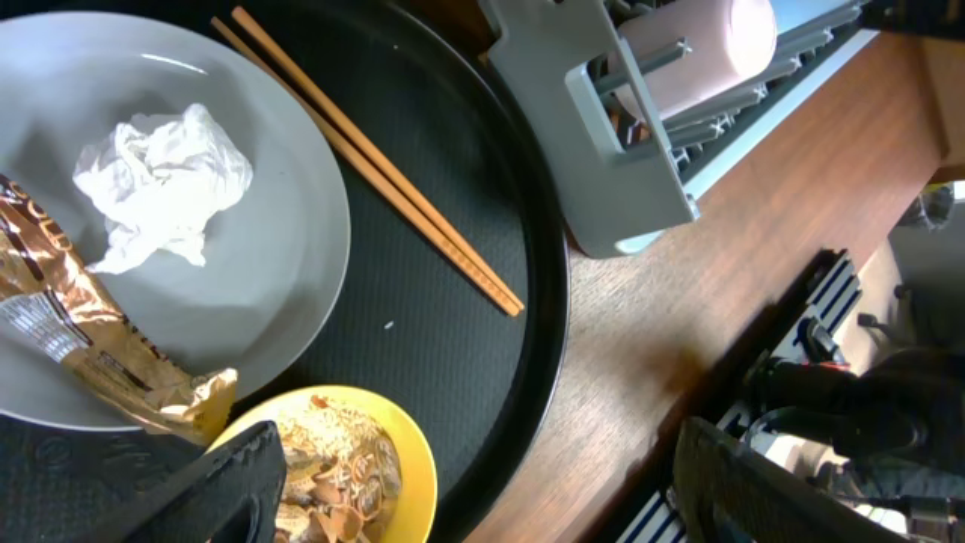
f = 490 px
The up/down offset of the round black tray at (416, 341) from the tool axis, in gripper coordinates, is 10.4 centimeters down.
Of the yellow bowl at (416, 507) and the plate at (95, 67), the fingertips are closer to the yellow bowl.
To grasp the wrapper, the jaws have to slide left.
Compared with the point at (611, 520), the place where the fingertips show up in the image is higher.
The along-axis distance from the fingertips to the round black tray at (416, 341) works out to 18.9 centimeters.
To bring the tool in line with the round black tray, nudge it left.
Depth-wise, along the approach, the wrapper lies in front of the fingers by 10.8 centimeters.
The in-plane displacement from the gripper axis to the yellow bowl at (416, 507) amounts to 3.6 centimeters left and 16.2 centimeters down.
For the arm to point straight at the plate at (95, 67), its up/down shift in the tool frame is 5.9 centimeters up.
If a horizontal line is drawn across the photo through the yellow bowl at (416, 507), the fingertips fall above it.
